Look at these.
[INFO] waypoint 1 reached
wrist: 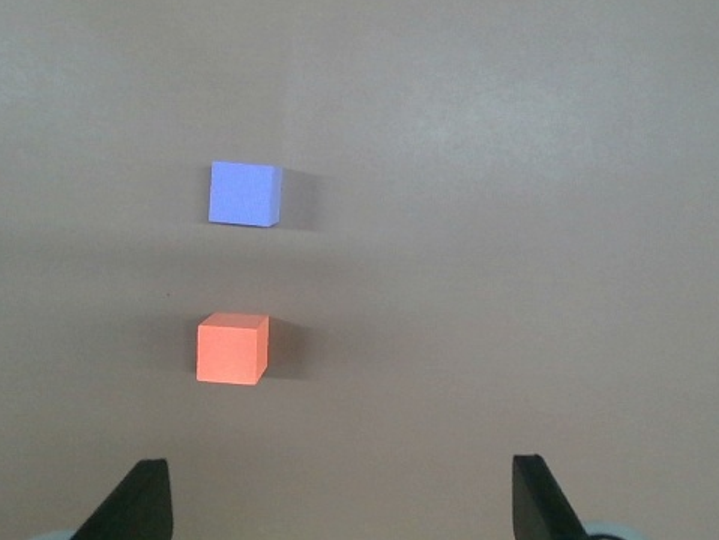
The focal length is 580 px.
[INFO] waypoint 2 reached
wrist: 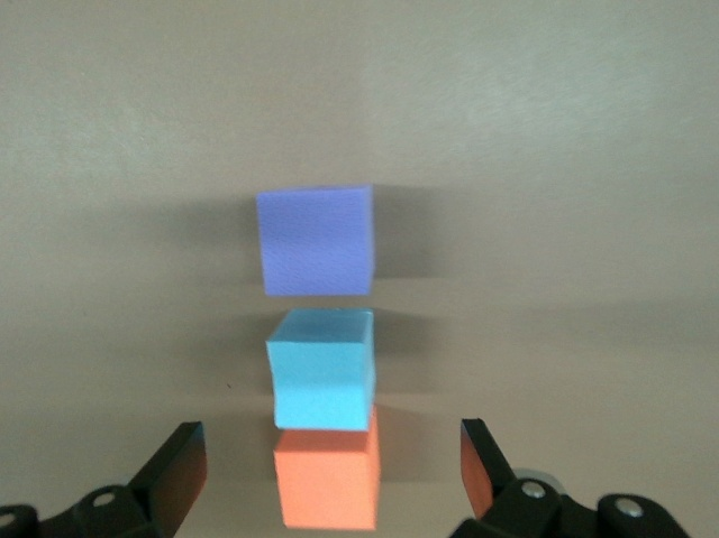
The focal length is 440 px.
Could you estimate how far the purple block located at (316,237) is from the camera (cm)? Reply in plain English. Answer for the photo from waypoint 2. The image puts the purple block located at (316,237) at a depth of 23 cm.
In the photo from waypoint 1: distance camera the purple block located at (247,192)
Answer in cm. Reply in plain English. The estimated depth of the purple block located at (247,192) from the camera is 57 cm.
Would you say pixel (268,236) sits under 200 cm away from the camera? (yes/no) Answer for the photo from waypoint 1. yes
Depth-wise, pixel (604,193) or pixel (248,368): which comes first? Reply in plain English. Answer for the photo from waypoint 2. Comparing pixel (604,193) and pixel (248,368), the smaller distance from the camera belongs to pixel (604,193).
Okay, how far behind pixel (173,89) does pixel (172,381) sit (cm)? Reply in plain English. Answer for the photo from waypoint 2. How much farther pixel (172,381) is than pixel (173,89) from the camera: 6 cm.
